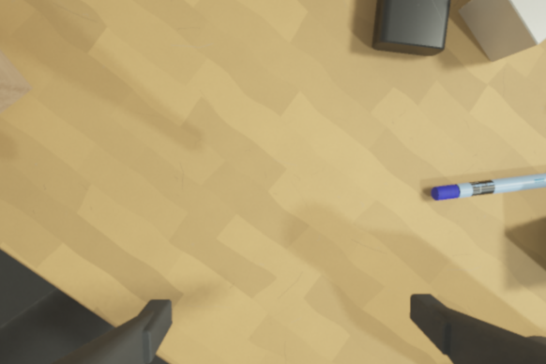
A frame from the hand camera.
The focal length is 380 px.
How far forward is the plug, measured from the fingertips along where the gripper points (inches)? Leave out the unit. 2.8
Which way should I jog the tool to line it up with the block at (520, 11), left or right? right
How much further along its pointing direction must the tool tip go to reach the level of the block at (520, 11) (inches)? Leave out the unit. 2.1
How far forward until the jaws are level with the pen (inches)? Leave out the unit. 3.3
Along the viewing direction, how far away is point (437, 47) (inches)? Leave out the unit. 8.1
